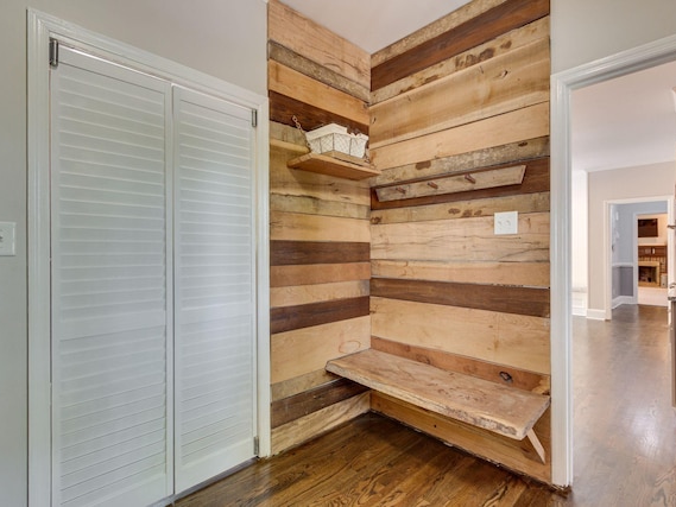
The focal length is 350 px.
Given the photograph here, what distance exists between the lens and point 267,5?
1948 mm

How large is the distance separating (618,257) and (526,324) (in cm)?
773

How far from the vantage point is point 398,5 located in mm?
2002

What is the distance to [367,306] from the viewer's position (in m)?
2.52

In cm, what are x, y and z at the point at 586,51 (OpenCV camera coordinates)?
(114, -92, 158)

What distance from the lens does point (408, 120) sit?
231 cm

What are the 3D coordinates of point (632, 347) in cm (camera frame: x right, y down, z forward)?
(350, 111, 407)

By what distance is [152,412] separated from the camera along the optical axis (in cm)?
159

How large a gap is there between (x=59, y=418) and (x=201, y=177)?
1.12 m

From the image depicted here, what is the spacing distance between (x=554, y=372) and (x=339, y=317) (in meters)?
1.23

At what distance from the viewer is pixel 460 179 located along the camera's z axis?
1.99 meters

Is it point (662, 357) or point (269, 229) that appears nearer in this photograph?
point (269, 229)

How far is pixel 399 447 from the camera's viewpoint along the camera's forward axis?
6.86 feet

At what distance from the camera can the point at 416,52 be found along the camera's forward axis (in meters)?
2.26

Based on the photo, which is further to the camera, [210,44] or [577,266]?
[577,266]

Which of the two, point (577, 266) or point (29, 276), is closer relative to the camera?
point (29, 276)

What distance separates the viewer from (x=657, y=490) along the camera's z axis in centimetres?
166

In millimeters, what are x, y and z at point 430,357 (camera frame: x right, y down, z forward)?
(575, 645, 2164)

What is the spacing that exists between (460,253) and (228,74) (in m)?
1.57

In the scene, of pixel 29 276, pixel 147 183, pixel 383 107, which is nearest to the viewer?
pixel 29 276

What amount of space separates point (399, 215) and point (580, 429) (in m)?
1.83

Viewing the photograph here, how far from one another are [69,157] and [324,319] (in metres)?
1.49

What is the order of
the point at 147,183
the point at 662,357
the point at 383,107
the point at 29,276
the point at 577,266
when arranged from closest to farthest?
1. the point at 29,276
2. the point at 147,183
3. the point at 383,107
4. the point at 662,357
5. the point at 577,266
